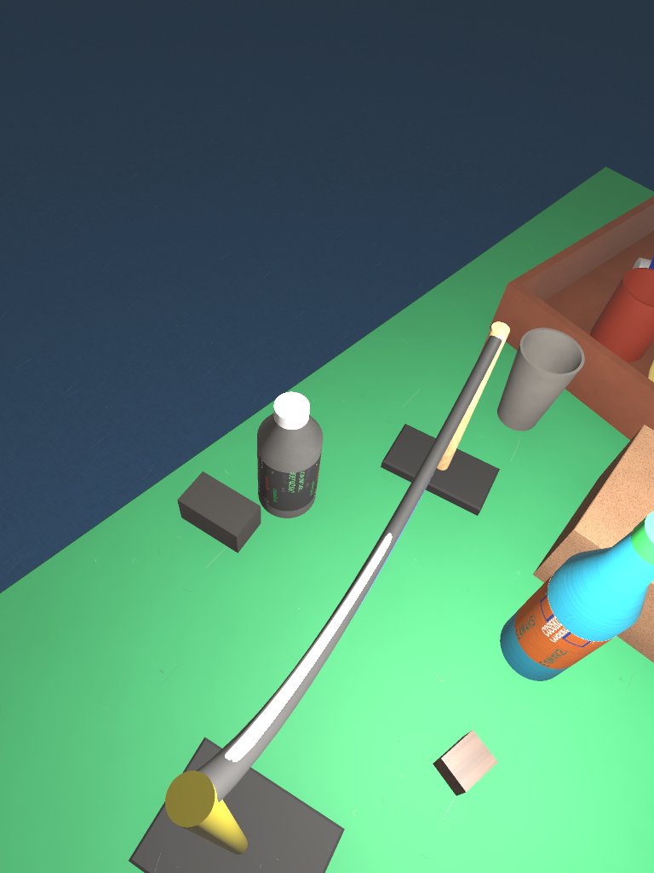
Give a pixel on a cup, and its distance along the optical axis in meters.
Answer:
(536,383), 0.622 meters

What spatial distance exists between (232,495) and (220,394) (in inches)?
36.12

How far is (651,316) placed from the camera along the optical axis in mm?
707

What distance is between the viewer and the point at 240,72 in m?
2.378

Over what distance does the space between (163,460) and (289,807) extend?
3.209 feet

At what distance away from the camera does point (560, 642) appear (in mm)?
465

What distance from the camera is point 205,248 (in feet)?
5.797

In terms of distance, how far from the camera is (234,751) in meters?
0.191

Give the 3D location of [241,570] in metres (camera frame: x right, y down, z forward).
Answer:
(-0.080, 0.125, 0.575)

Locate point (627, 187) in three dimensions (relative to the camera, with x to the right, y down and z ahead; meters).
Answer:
(0.491, -0.407, 1.006)

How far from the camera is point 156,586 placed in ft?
1.837

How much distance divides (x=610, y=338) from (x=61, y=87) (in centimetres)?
225.2

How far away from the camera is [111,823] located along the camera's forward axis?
45.4cm

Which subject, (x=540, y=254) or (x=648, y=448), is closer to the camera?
(x=648, y=448)

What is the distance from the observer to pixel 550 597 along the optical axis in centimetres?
45.7

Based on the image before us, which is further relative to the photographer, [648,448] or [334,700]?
[648,448]

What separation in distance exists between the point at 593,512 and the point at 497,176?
1.881m

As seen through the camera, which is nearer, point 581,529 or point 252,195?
point 581,529
